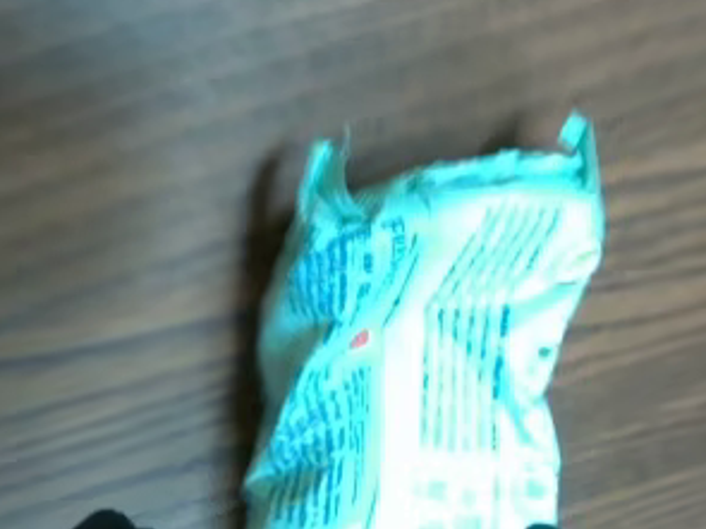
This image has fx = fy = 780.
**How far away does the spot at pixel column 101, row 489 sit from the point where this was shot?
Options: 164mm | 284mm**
164mm

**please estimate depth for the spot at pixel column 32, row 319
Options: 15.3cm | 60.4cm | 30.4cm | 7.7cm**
15.3cm

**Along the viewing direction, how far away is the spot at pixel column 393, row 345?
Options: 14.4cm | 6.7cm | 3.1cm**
14.4cm

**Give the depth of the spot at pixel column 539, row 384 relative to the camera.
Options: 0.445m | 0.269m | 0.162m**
0.162m

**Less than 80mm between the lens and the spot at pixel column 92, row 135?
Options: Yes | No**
No

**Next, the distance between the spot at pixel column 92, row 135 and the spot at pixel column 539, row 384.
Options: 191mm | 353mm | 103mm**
103mm

